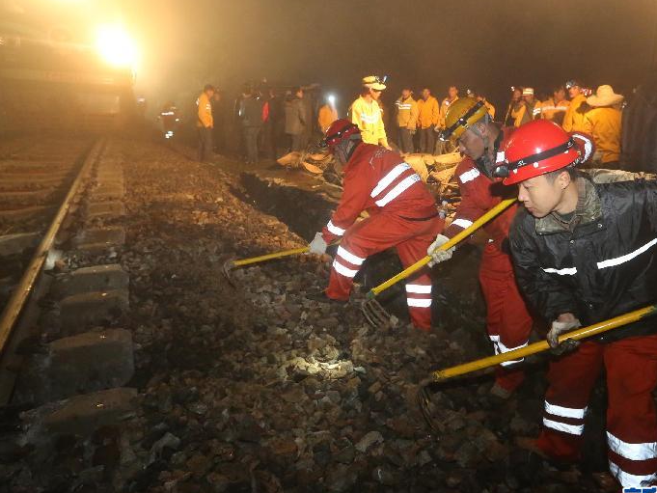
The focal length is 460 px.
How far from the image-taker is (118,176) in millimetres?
10332

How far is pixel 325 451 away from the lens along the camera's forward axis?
265 centimetres

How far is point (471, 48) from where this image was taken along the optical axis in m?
19.3

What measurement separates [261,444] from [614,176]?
2404 mm

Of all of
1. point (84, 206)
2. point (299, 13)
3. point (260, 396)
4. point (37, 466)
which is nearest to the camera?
point (37, 466)

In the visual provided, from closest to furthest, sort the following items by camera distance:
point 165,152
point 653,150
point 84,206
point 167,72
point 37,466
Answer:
point 37,466 → point 653,150 → point 84,206 → point 165,152 → point 167,72

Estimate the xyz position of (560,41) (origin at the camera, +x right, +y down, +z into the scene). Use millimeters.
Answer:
(8129, -7199, 16049)

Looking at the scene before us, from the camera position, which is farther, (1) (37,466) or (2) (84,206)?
(2) (84,206)

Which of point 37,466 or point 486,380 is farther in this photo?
point 486,380

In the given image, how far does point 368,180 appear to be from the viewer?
4.12 meters

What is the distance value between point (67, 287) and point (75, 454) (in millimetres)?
2123

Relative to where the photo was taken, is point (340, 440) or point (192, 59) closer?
point (340, 440)

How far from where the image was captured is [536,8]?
16.9 meters

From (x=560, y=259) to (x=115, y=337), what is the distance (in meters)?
3.02

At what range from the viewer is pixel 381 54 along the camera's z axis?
23.8 meters

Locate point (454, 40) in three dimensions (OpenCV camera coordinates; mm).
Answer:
(5525, -8994, 20074)

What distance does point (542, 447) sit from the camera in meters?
2.74

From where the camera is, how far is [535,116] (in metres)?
10.3

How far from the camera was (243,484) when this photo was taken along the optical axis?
2.38m

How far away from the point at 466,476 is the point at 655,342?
1213 millimetres

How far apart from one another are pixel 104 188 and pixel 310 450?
774 centimetres

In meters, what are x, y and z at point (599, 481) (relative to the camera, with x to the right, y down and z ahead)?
(1.56, 1.35, 2.57)

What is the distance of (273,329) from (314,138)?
35.4 feet
